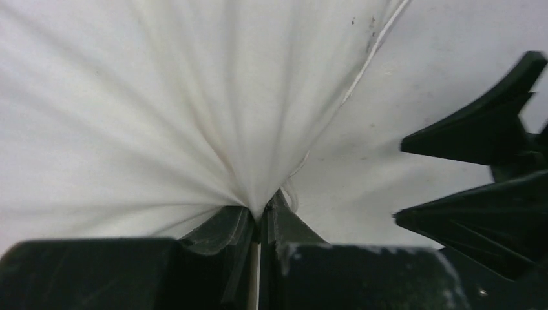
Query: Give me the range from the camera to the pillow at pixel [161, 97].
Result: Approximately 0.338 meters
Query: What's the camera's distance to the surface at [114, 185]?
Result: Approximately 0.348 meters
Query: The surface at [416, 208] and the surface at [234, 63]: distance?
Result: Approximately 0.256 meters
